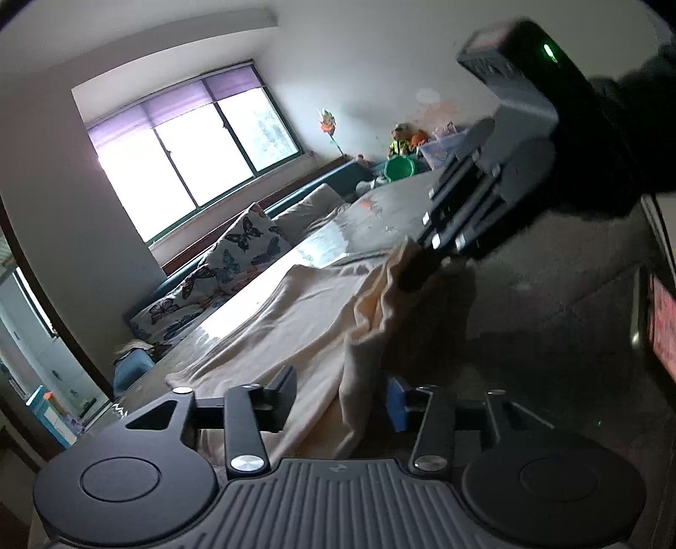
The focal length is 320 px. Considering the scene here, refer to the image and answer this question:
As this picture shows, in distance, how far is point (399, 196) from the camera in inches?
26.22

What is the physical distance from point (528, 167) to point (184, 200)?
2.926 meters

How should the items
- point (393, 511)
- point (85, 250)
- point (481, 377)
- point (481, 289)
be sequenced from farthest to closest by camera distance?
point (85, 250) > point (481, 289) > point (481, 377) > point (393, 511)

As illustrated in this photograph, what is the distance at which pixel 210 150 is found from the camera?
2601 mm

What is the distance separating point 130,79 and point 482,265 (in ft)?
9.873

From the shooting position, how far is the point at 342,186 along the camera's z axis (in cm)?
246.3

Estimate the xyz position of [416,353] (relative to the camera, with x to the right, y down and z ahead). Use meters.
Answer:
(0.050, 0.035, 0.203)

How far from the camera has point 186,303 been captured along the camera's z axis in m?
1.665

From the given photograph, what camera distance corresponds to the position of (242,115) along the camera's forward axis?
2.749 metres

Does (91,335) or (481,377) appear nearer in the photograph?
(481,377)

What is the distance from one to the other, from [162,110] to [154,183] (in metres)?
0.755

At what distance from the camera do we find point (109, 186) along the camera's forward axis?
1551mm

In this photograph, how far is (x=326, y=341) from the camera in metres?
0.264

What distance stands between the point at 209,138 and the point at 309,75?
3.749 ft

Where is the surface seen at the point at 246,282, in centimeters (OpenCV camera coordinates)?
(-57.0, -10.4, 183.9)

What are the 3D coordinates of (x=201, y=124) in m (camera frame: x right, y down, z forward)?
(-1.363, -1.711, 2.500)

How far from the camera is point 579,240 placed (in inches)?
8.20

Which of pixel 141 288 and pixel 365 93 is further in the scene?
pixel 365 93

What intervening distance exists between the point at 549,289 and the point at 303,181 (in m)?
2.731

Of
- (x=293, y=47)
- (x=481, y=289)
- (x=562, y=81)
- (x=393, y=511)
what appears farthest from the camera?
(x=293, y=47)

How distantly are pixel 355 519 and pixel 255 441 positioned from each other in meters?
0.033

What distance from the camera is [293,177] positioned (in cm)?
298.5

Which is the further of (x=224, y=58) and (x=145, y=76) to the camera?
(x=224, y=58)
